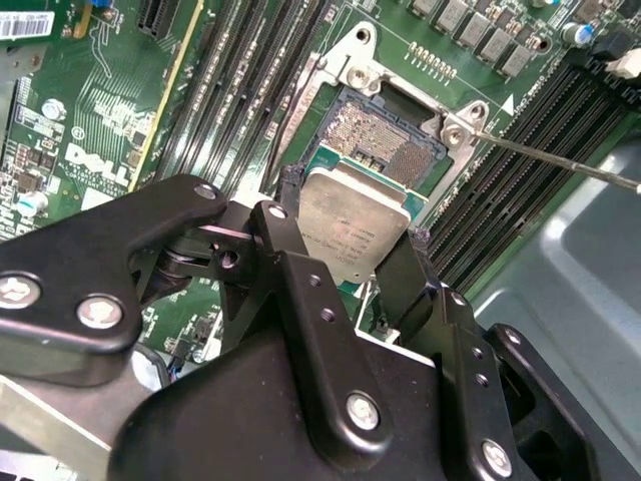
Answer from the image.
(1) How much deeper does the cpu at 352,231 sit in the image than the thin metal lever at 562,164?
Solution: 3.1 cm.
(2) Which object, point 78,388 or point 537,447, has more distance to the camera?
Solution: Point 537,447.
(3) Which is farther from the spot the photo was taken from, point 99,181 or point 346,332?
Solution: Point 99,181.
